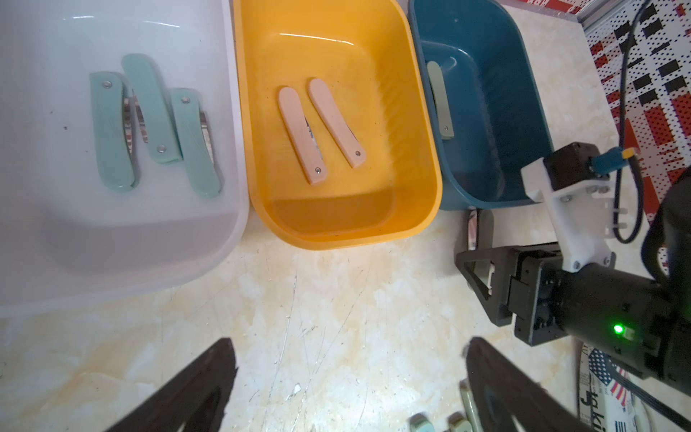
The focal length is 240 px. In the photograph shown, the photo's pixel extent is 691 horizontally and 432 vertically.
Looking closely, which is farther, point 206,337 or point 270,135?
point 270,135

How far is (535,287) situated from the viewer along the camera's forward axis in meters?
0.184

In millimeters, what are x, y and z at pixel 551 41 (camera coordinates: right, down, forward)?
(373, -294, 440)

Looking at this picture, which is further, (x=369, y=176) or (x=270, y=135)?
(x=369, y=176)

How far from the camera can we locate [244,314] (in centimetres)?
21.0

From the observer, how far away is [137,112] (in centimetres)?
20.8

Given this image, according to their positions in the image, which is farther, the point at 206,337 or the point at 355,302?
the point at 355,302

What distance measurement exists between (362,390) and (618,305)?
20.3 centimetres

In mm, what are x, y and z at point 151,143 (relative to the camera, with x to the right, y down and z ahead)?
(-166, -56, 204)

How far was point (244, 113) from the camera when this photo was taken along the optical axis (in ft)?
0.578

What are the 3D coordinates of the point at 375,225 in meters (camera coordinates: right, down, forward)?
(0.030, 0.012, 0.259)

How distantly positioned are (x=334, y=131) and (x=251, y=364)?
218 mm

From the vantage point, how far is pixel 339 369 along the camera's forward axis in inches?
8.85

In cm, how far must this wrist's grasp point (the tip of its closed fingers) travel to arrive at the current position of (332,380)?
15.7

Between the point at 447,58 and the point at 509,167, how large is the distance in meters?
0.165

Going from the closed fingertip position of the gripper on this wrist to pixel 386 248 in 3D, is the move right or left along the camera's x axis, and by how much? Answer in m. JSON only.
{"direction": "right", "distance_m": 0.042}

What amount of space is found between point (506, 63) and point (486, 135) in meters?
0.086

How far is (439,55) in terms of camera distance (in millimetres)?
334

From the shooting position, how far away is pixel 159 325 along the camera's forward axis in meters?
0.191

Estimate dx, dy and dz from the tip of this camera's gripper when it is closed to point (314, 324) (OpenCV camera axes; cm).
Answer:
(-3.1, 4.6, 13.0)

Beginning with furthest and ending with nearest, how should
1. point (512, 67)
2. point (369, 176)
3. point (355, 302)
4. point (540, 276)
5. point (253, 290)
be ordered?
point (512, 67) → point (369, 176) → point (355, 302) → point (253, 290) → point (540, 276)

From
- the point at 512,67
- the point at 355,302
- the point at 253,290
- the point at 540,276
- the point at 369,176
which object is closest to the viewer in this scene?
the point at 540,276

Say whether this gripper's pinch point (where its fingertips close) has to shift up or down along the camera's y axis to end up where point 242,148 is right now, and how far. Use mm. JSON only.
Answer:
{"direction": "up", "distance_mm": 93}

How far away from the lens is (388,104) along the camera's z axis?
0.277 meters

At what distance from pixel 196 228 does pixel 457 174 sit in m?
0.294

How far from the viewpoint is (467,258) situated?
26.1 cm

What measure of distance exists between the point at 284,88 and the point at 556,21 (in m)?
0.553
